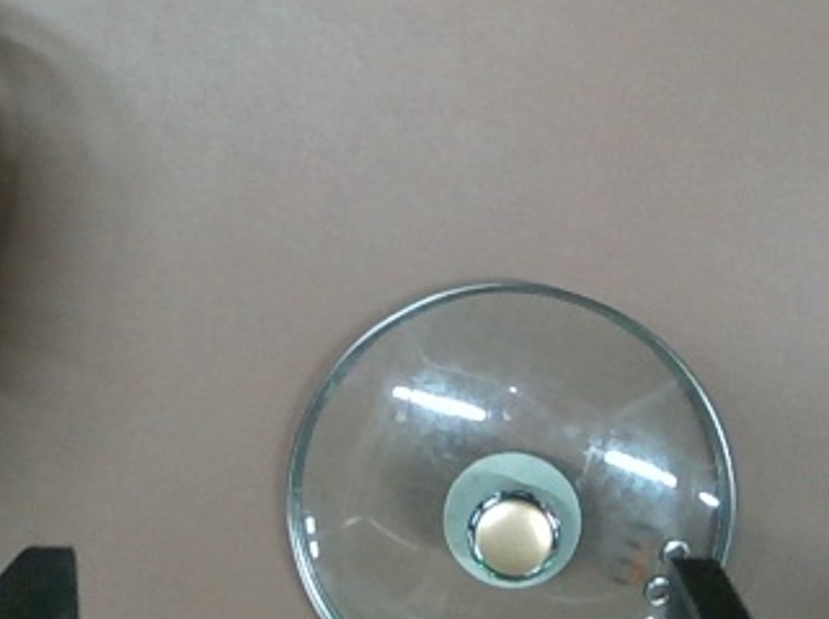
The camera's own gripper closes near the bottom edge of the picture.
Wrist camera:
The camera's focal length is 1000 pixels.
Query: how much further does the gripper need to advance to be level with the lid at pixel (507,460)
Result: ~34.3 cm
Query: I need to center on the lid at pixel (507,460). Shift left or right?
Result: right
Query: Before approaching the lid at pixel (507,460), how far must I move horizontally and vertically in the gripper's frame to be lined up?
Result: right 4.6 cm, then down 8.5 cm
